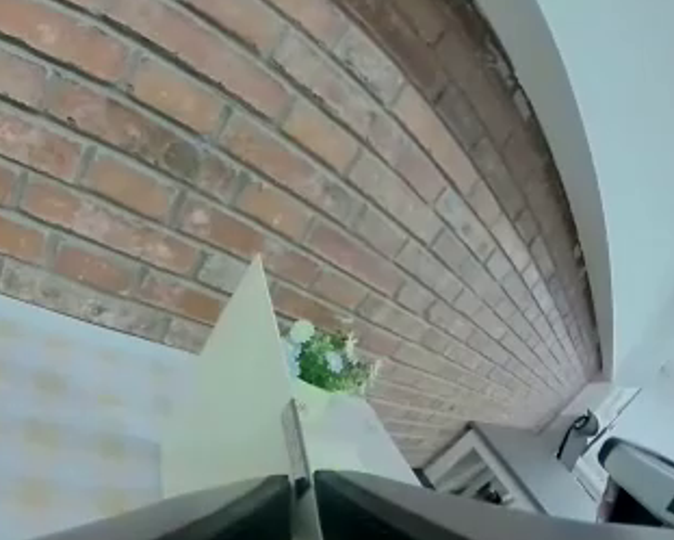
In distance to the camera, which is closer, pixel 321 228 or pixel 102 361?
pixel 102 361

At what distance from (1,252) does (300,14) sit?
1.513ft

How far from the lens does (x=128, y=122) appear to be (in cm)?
31.2

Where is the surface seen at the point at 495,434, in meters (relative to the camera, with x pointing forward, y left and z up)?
(1.273, -0.711, -0.694)

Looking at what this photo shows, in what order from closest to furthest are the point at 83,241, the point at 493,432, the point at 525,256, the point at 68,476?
the point at 68,476, the point at 83,241, the point at 525,256, the point at 493,432

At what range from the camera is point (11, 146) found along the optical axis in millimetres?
251

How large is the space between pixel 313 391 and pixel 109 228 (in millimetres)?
383

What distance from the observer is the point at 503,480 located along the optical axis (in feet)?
3.393

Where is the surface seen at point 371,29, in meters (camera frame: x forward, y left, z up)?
(0.391, -0.052, 0.314)

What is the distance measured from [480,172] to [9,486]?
0.783 m

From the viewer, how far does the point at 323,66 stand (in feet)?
1.276

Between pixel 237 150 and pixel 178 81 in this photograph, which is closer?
pixel 178 81

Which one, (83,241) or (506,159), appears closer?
(83,241)

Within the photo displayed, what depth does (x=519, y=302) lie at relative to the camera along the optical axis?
913 millimetres

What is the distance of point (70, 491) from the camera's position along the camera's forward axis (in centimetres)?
19.4

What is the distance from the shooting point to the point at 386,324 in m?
0.672

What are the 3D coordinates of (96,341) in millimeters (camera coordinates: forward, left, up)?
(365, 324, -90)

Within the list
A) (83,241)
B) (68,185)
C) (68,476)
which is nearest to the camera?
(68,476)

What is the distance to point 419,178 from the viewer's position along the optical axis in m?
0.539

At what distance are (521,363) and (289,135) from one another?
1.212 meters

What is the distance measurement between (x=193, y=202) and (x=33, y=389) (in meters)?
0.290

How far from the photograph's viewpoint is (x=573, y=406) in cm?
224.5

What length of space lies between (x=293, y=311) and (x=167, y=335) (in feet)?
0.682
